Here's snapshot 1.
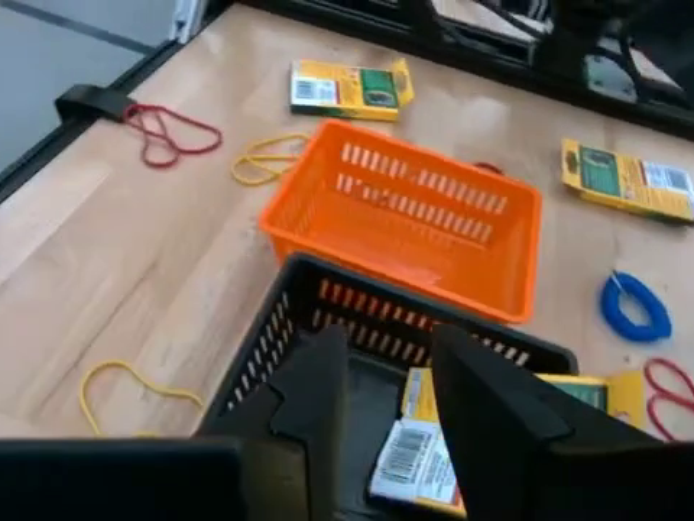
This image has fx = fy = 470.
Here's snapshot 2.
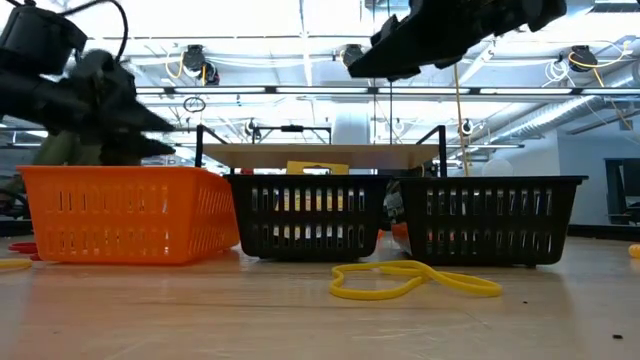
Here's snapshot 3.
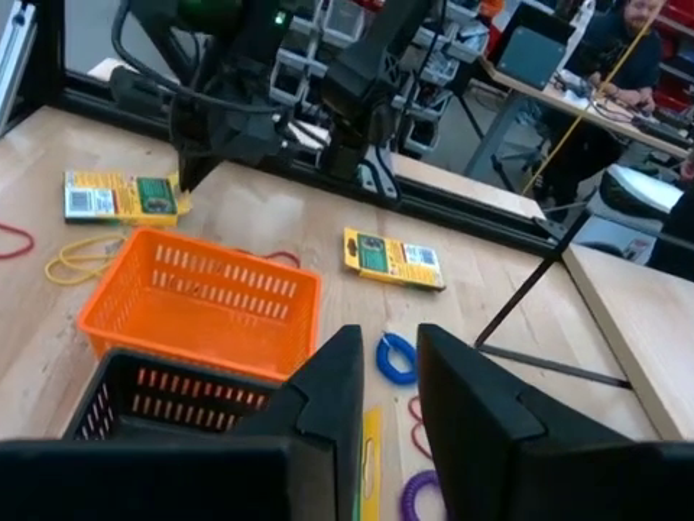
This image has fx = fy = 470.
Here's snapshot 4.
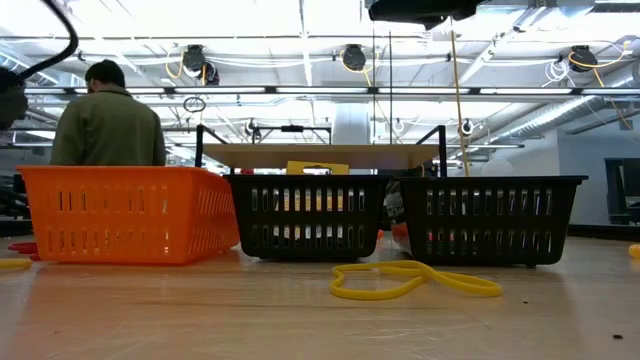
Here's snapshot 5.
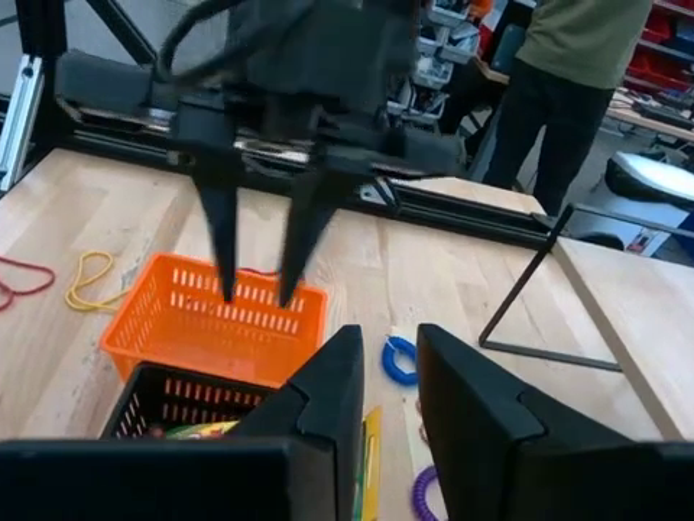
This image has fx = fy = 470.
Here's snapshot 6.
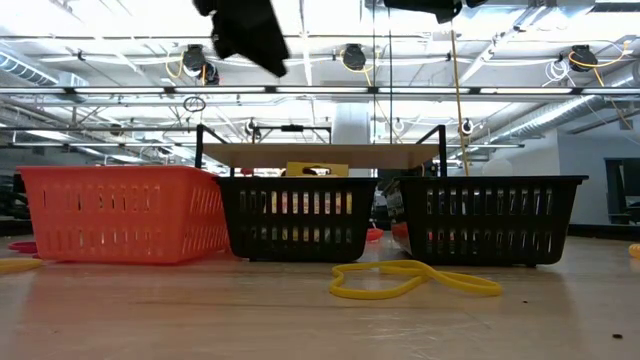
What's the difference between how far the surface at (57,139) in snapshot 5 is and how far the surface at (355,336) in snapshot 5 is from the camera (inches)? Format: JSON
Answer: {"result_in": 18.7}
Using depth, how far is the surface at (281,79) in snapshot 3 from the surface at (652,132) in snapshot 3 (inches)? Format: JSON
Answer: {"result_in": 71.5}
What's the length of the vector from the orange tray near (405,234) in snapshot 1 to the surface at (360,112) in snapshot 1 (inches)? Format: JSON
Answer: {"result_in": 5.6}
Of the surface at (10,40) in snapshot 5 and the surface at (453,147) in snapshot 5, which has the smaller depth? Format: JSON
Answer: {"result": "surface at (453,147) in snapshot 5"}
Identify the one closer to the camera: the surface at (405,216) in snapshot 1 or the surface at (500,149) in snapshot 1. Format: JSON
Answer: {"result": "surface at (405,216) in snapshot 1"}
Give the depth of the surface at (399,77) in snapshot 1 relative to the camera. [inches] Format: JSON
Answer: {"result_in": 17.6}
